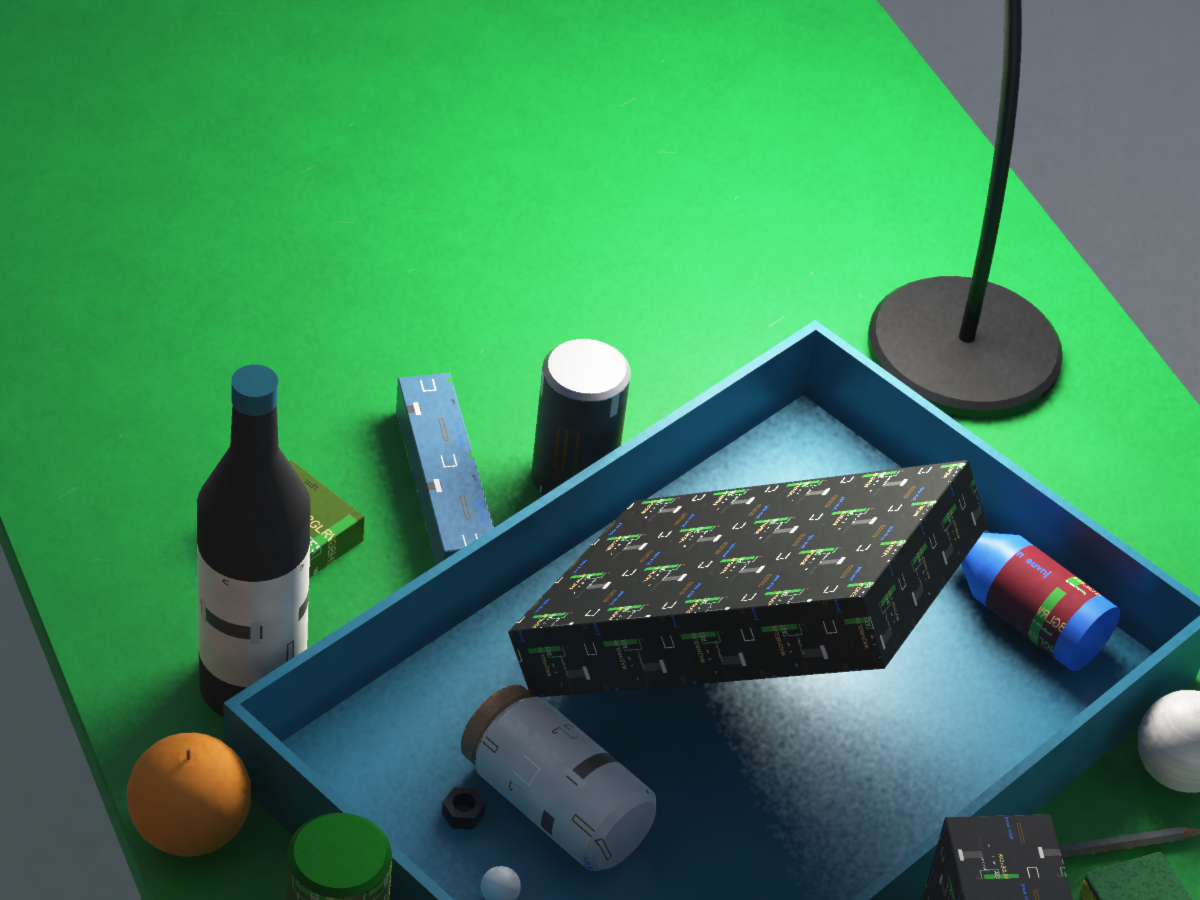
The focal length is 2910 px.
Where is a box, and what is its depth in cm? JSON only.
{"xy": [441, 463], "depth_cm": 219.8}
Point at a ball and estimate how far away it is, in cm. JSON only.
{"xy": [500, 884], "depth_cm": 194.3}
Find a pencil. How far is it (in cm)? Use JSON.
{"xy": [1127, 841], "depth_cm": 203.9}
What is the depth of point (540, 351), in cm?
235.0
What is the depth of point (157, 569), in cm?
214.9
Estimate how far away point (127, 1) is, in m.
2.62
